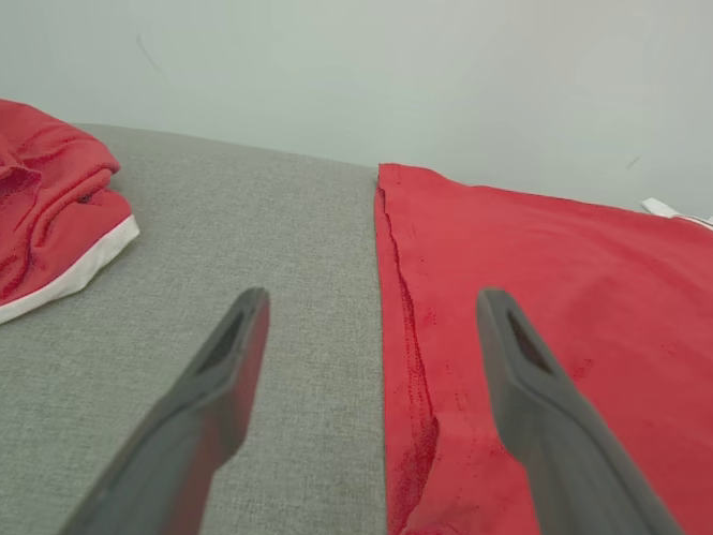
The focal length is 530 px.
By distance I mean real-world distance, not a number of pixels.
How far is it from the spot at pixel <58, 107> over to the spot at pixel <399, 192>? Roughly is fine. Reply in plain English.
The estimated distance from the spot at pixel <399, 192> to the spot at pixel <58, 107> is 44 centimeters.
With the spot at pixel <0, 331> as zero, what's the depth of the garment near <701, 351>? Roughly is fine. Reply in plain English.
Subtracting the depth of the spot at pixel <0, 331> from that of the garment near <701, 351> gives 5 centimeters.
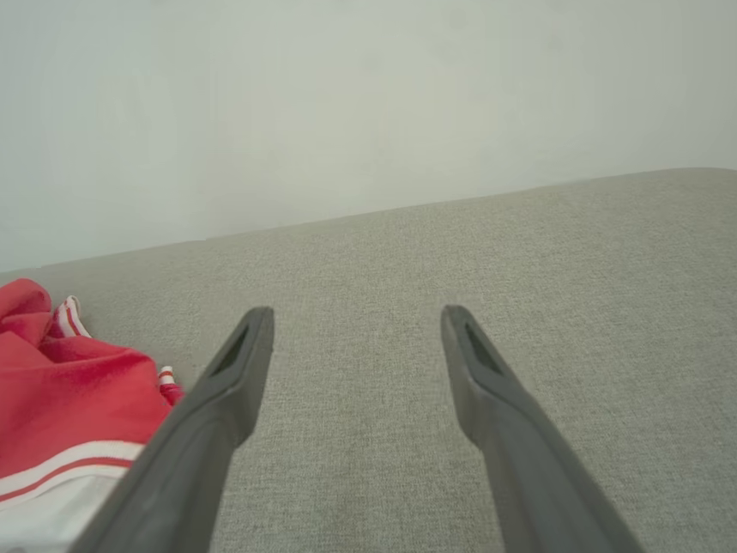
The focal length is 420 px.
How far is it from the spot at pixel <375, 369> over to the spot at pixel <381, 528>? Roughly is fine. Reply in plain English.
The estimated distance from the spot at pixel <381, 528> to the spot at pixel <375, 369> is 8 centimeters.
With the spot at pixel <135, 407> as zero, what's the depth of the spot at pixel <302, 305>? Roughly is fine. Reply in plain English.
Subtracting the depth of the spot at pixel <135, 407> from that of the spot at pixel <302, 305> gives 9 centimeters.
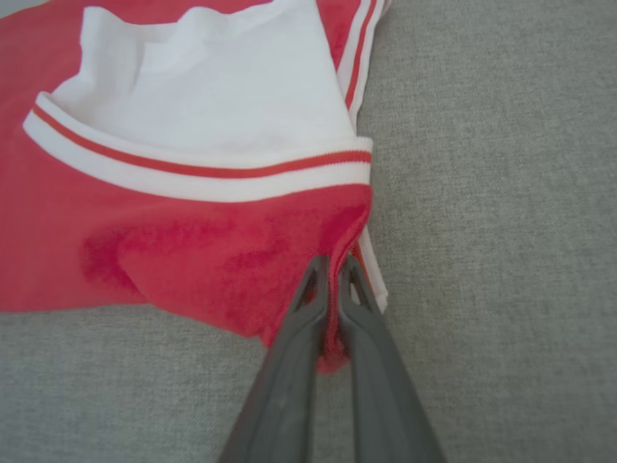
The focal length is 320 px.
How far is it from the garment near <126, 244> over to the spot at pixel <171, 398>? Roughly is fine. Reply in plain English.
The estimated distance from the spot at pixel <171, 398> to the garment near <126, 244> is 6 centimeters.
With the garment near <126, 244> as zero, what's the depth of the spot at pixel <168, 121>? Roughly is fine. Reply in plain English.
Subtracting the depth of the garment near <126, 244> from that of the spot at pixel <168, 121> gives 2 centimeters.
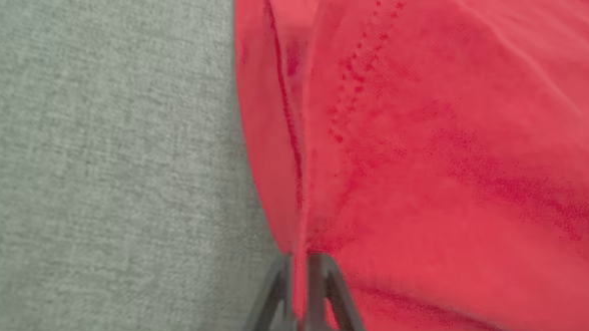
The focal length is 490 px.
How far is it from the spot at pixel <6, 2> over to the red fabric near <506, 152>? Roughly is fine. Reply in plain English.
The estimated distance from the red fabric near <506, 152> to the spot at pixel <6, 2> is 13 centimeters.
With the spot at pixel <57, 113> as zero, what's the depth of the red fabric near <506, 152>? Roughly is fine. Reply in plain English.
Subtracting the depth of the spot at pixel <57, 113> from that of the red fabric near <506, 152> gives 2 centimeters.
